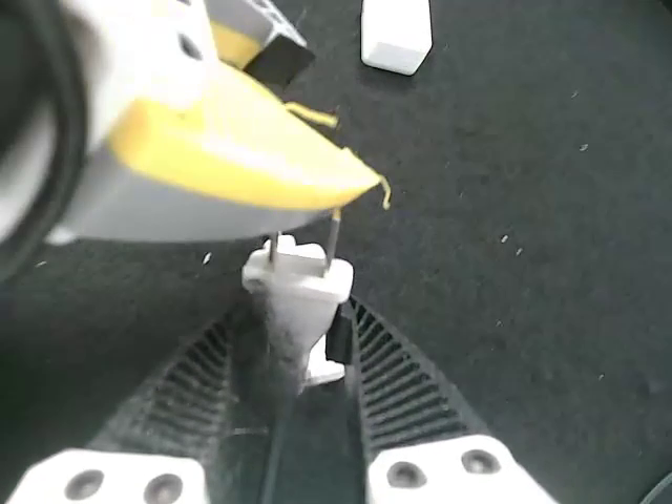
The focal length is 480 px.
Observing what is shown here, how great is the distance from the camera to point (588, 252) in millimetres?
233

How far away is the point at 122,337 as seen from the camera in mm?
163

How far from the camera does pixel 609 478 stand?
0.194 metres

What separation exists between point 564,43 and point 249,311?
0.270 metres

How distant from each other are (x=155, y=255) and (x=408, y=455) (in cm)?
12.9

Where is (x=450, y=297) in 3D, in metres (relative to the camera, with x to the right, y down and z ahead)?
(0.052, 0.022, 0.204)

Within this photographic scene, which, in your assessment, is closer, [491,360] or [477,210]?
[491,360]

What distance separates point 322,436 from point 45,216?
0.139 metres

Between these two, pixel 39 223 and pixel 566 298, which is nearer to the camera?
pixel 39 223

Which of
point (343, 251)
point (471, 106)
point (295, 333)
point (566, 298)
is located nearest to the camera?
point (295, 333)

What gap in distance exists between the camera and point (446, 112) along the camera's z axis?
9.38 inches

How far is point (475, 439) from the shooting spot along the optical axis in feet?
0.258

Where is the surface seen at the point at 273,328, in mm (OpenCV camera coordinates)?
(-13, 19, 110)

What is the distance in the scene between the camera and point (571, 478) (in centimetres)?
19.0

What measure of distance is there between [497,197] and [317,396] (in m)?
0.128

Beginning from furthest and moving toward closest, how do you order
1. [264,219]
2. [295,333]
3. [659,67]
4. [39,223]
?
[659,67], [295,333], [264,219], [39,223]

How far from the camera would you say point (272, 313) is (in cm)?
10.8

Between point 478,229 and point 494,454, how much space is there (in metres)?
0.155

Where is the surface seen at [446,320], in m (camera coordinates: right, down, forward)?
(0.049, 0.031, 0.199)

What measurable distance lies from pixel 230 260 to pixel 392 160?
0.291 ft

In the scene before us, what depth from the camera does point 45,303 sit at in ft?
0.523

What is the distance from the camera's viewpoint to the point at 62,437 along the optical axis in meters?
0.148
